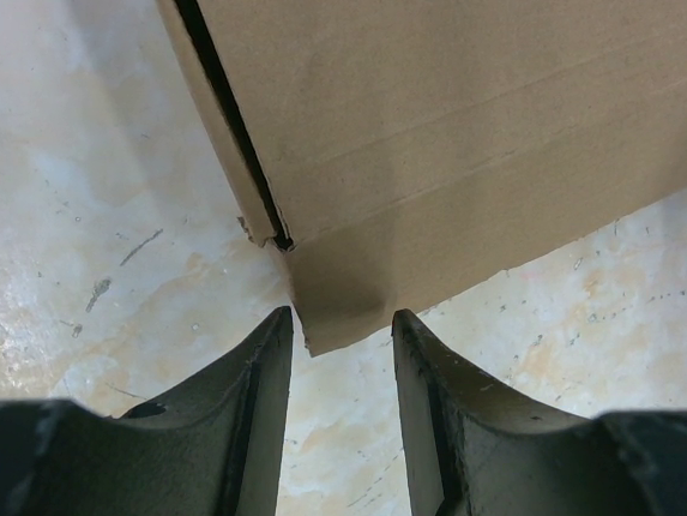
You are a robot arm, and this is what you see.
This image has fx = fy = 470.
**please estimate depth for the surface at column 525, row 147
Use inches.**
approximately 5.6 inches

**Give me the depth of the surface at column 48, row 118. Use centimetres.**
approximately 15.6 centimetres

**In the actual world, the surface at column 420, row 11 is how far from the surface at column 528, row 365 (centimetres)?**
approximately 17.7 centimetres

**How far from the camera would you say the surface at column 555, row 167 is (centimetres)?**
approximately 15.0 centimetres

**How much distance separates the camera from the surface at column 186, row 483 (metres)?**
approximately 0.053 metres

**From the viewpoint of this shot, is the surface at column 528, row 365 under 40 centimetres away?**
yes

